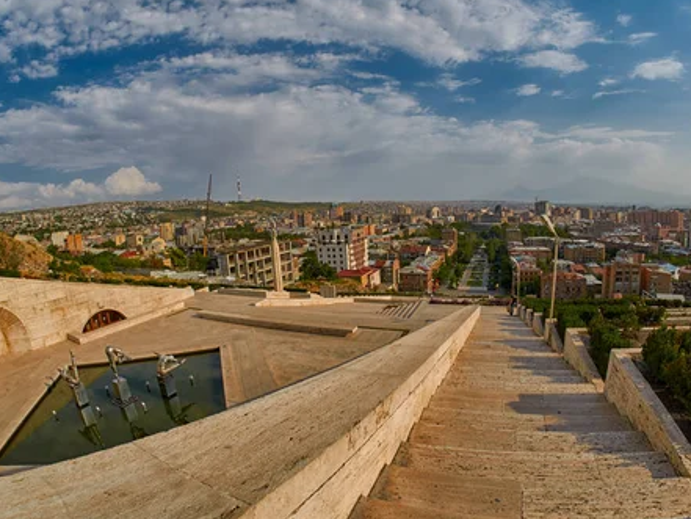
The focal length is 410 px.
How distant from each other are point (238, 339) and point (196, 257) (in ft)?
193

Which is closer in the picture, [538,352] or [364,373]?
[364,373]

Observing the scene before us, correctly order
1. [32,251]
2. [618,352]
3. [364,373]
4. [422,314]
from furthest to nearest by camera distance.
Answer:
[32,251]
[422,314]
[618,352]
[364,373]

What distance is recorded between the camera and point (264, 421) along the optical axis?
13.0ft

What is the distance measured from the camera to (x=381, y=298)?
24983 millimetres

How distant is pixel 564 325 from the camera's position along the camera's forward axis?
38.4 feet

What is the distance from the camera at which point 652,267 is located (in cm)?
6288

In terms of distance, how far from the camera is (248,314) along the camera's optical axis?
46.5ft

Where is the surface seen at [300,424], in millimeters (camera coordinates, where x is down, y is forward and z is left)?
(1518, 3792, 417)

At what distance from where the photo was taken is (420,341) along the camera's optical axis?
8097 mm

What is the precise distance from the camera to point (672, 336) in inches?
269

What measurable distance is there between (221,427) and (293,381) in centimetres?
430

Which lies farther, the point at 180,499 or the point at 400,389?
the point at 400,389

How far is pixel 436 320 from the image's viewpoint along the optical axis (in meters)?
12.7

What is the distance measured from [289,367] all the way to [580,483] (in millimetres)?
6109

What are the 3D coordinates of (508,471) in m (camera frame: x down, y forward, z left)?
(2.12, 4.10, -1.63)

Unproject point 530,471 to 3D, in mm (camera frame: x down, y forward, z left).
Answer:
(2122, 4098, -1849)

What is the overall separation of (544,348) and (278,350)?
7.23 meters

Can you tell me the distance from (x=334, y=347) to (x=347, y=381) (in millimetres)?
4961

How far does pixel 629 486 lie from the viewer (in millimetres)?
3815

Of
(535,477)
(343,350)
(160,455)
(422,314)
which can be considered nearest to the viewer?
(160,455)

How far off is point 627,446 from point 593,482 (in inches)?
58.9

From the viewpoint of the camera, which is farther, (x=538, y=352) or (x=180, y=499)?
(x=538, y=352)
